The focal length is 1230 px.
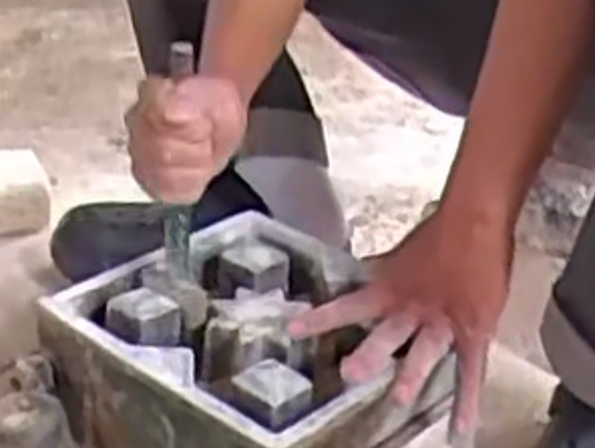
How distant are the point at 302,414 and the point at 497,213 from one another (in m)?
0.187

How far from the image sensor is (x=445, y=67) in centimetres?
113.1

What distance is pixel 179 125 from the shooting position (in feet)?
2.610

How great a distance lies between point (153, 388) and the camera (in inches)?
30.80

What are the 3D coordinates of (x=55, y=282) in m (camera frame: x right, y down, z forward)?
(-0.222, 0.054, 1.116)

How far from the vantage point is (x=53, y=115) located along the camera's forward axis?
4.775ft

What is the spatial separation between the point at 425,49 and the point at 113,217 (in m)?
0.319

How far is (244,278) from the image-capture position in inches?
35.70

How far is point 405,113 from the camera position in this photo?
165.8 centimetres

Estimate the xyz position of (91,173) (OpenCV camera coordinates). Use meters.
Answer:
(-0.221, -0.054, 1.311)

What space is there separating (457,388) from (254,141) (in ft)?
0.988

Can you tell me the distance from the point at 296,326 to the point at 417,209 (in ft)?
1.814

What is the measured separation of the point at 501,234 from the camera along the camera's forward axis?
0.826m

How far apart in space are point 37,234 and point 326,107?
0.612 metres

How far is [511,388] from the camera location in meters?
1.047

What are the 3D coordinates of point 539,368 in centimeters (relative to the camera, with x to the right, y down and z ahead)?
(20.7, 12.5, 109.4)

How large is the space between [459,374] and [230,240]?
0.218 m

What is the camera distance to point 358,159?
1.497 m
